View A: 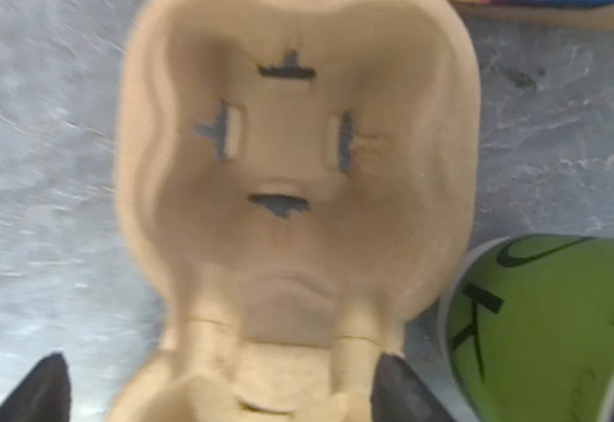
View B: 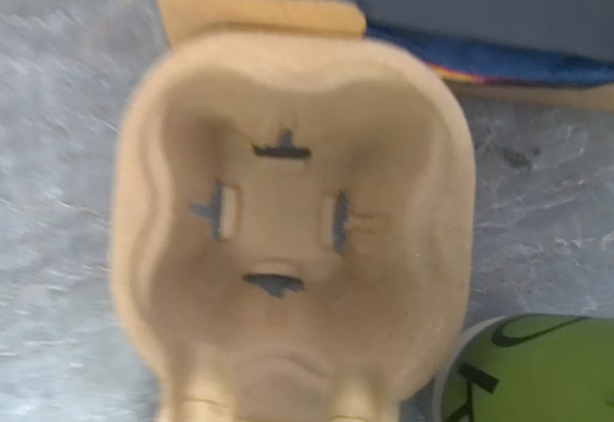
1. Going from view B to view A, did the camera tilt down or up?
Down.
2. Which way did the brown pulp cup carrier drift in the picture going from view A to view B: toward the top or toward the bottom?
Toward the bottom.
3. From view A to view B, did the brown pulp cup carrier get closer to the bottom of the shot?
Yes.
